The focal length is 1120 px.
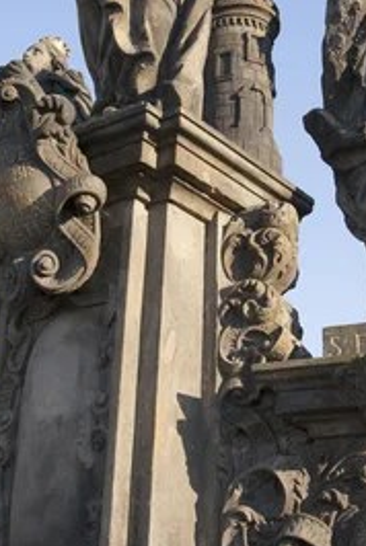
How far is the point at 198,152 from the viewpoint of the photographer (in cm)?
521

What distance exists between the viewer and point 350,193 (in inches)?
225

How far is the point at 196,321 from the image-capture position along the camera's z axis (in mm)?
5115

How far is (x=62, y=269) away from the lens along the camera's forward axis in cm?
503

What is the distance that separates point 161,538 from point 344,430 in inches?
35.3

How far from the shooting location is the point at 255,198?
18.3 feet

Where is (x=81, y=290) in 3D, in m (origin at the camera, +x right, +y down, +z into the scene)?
(-0.46, 0.08, 5.16)

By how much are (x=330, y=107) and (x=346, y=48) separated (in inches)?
13.1

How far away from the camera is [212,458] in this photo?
4.96m

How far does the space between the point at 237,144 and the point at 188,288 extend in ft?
3.22

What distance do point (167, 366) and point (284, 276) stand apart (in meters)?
0.79

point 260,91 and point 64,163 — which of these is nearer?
point 64,163

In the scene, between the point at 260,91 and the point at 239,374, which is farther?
the point at 260,91

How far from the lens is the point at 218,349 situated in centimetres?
511

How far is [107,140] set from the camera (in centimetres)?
524

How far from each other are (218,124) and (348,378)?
1978 millimetres

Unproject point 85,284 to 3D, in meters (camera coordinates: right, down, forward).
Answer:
(-0.44, 0.05, 5.13)

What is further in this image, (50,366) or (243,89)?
(243,89)

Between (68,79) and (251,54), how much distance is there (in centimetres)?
103

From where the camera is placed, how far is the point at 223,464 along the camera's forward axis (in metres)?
4.96

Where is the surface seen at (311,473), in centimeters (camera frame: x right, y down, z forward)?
(55, 86, 483)
